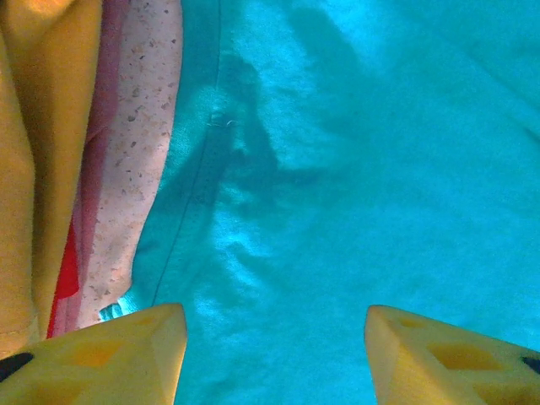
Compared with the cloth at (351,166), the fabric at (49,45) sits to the left in the photo.
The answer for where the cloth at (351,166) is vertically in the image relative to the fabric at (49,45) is down.
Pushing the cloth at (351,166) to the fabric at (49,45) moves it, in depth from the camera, closer
